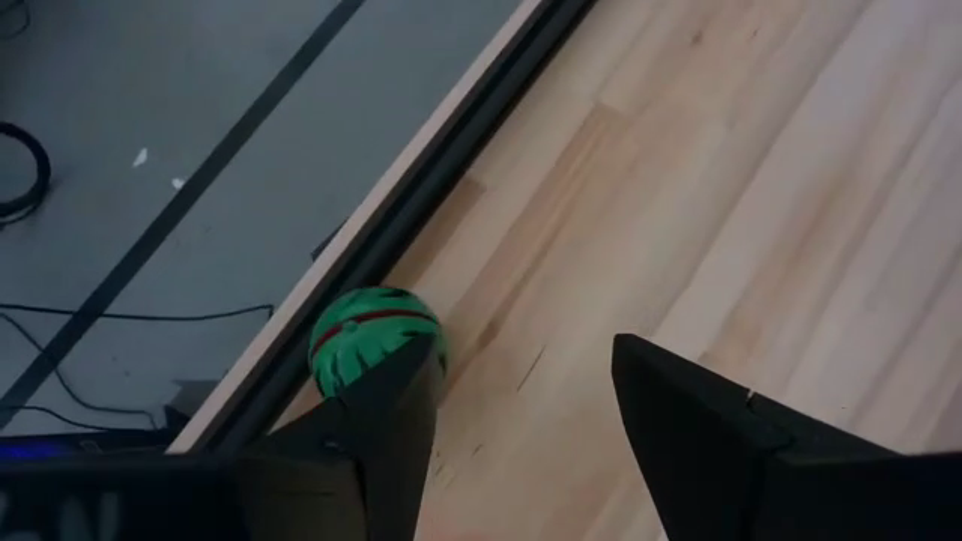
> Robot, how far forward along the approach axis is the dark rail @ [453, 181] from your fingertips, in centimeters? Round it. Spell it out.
Eighteen centimetres.
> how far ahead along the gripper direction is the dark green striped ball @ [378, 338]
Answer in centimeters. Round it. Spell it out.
Nine centimetres.
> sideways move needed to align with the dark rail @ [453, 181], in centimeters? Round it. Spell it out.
Left: three centimetres.
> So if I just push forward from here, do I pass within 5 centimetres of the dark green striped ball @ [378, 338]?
No.
